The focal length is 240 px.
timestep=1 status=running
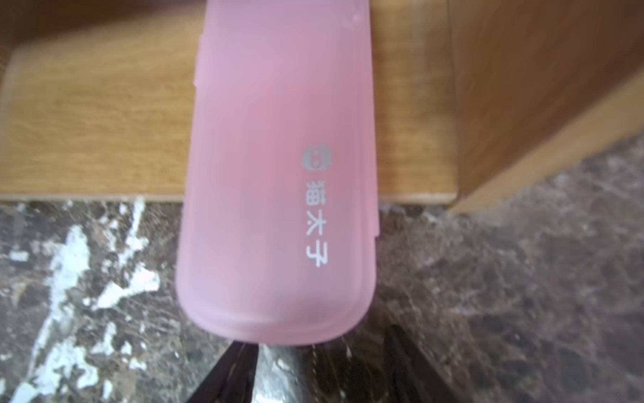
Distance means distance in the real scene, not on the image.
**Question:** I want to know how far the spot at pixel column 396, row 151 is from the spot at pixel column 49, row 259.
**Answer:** approx. 226 mm

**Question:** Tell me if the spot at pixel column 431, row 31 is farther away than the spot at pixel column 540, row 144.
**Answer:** yes

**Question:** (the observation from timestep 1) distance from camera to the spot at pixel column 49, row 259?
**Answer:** approx. 154 mm

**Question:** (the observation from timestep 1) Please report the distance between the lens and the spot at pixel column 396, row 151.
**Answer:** approx. 97 mm

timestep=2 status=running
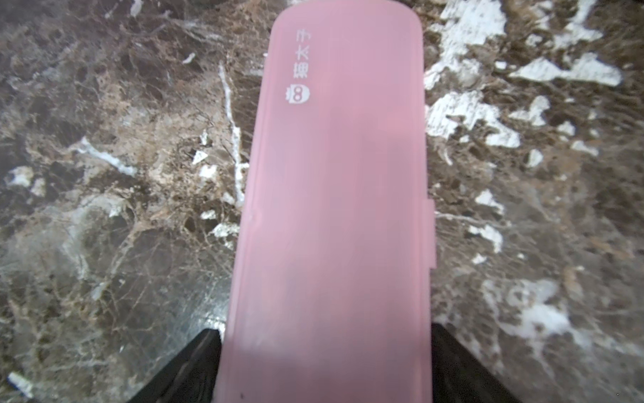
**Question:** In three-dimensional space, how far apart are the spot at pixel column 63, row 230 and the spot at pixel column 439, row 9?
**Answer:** approx. 231 mm

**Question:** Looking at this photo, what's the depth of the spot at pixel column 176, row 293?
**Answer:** approx. 108 mm

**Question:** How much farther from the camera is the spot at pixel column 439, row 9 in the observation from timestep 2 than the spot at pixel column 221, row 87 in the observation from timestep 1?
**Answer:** 35 mm

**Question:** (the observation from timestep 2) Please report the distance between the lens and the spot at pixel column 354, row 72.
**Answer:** approx. 113 mm

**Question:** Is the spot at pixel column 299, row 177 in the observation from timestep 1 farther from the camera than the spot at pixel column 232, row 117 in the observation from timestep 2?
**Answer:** no

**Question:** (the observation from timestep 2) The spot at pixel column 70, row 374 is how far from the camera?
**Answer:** approx. 102 mm

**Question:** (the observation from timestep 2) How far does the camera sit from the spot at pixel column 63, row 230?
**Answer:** approx. 119 mm

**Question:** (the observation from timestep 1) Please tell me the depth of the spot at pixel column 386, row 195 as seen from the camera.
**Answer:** approx. 95 mm

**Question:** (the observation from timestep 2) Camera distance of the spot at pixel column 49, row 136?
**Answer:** approx. 133 mm

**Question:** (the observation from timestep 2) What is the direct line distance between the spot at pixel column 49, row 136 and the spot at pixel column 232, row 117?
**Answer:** approx. 108 mm

